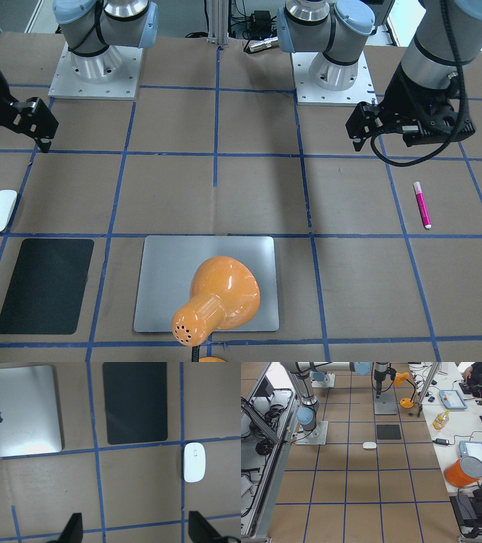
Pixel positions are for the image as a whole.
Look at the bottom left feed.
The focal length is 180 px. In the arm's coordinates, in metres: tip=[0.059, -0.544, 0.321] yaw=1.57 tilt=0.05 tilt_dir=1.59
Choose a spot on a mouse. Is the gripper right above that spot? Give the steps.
Mouse: at (194, 462)
Spot straight below the gripper: (119, 460)
Gap right in the picture ~ 0.208 m
Gap up in the picture ~ -0.008 m
Picture right, in the arm's axes = (cos(yaw), sin(yaw)) = (cos(1.57), sin(1.57)) = (0.001, 1.000)
Picture up, in the arm's axes = (-sin(yaw), cos(yaw)) = (-1.000, 0.001)
Move = gap right * picture right + gap up * picture up = 0.208 * (0.001, 1.000) + (-0.008) * (-1.000, 0.001) = (0.008, 0.208) m
Target = tip + move = (0.059, -0.544) + (0.008, 0.208) = (0.067, -0.336) m
Length of the move = sqrt(0.008**2 + 0.208**2) = 0.208 m
Lined up (within 0.02 m)? 0.208 >= 0.02, so no
